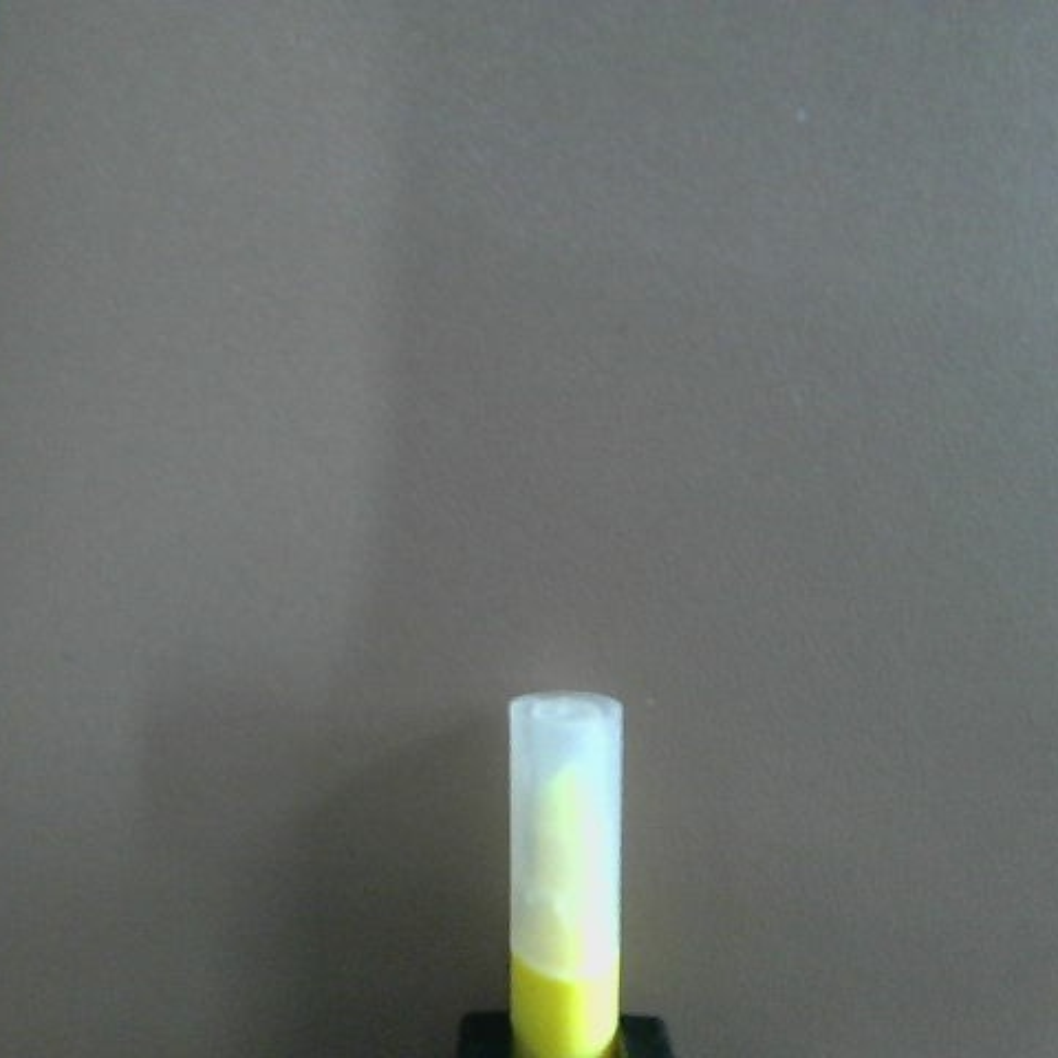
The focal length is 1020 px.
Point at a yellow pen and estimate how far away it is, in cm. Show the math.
Pixel: (565, 732)
Edges: (512, 875), (620, 875)
Apparent size = 620 - 512 = 108 px
Real size ~ 1.4 cm
Distance from the camera = focal length * real size / apparent size = 1020 * 1.4 / 108 = 13.2 cm
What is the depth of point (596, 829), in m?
0.134
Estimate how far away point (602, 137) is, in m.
0.143
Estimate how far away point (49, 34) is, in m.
0.140
